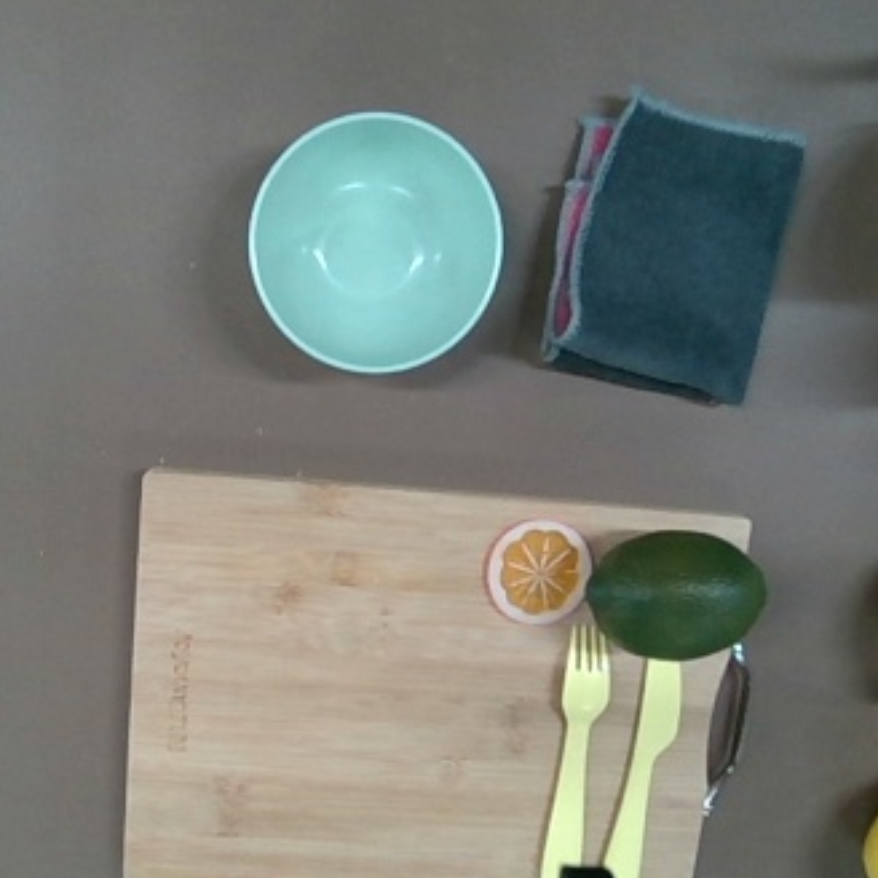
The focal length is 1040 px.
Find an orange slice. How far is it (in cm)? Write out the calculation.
Location: (542, 560)
Edge pixels: (538, 520), (538, 622)
Apparent span = 622 − 520 = 102 px
Actual span ≈ 5.6 cm
Distance from the camera = focal length × actual span / apparent span = 1040 × 5.6 / 102 = 57.1 cm
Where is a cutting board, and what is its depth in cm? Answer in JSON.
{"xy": [343, 729], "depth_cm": 57.6}
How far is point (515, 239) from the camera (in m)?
0.54
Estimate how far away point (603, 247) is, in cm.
52.1
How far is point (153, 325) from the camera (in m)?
0.55
